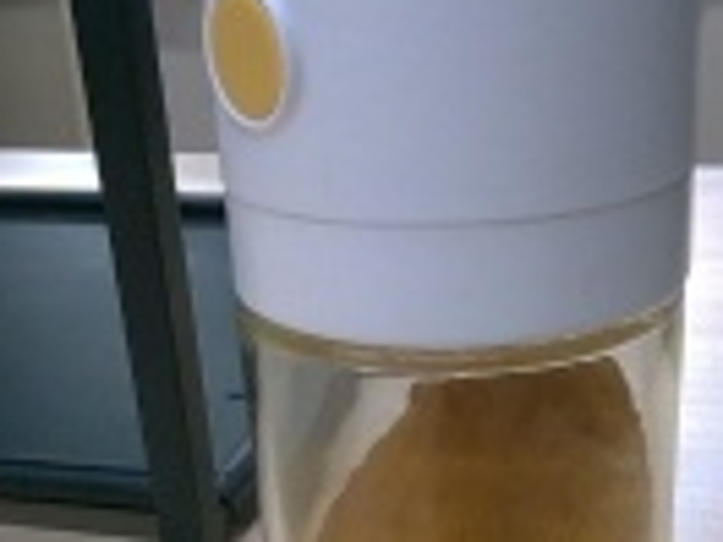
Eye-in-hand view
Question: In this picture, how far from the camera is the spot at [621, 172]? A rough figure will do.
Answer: approximately 14 cm

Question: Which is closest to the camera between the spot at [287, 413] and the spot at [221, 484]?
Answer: the spot at [287, 413]

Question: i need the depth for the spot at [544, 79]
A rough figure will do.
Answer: approximately 13 cm

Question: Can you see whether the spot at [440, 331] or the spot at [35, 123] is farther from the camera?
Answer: the spot at [35, 123]

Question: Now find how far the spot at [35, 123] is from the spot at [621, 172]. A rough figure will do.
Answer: approximately 182 cm

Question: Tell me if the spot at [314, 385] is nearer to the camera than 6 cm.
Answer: no

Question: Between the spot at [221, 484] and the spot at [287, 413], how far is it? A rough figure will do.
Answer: approximately 11 cm

